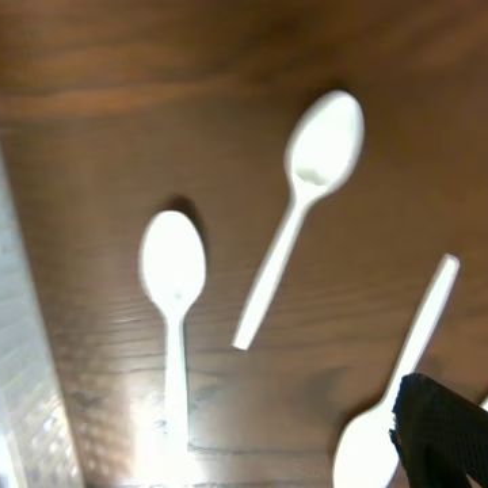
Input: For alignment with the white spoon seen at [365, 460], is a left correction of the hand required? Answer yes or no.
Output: no
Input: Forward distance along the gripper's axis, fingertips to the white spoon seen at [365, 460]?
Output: 0.122 m
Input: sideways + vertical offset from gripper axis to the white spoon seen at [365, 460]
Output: 0.109 m right, then 0.168 m down
